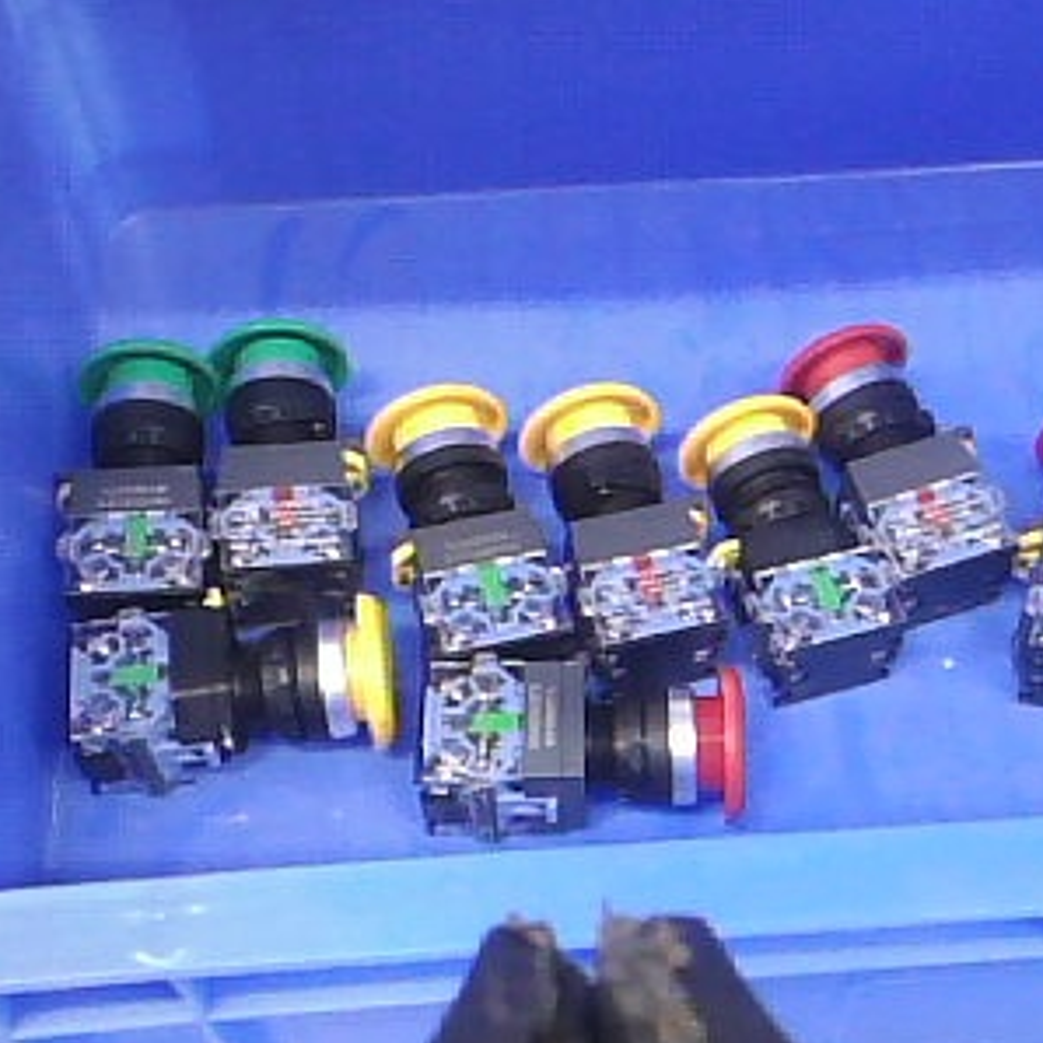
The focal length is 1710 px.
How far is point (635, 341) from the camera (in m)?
0.499
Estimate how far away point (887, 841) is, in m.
0.242
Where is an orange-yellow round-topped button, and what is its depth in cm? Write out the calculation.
Position in the image: (449, 407)
Edge pixels: (365, 440), (503, 402)
Size in the image = √((503 − 365)² + (440 − 402)²) = 143 px
Actual size ≈ 3.8 cm
Depth = focal length × actual size ÷ size in the image = 1710 × 3.8 ÷ 143 = 45.4 cm
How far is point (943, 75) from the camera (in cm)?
50.4
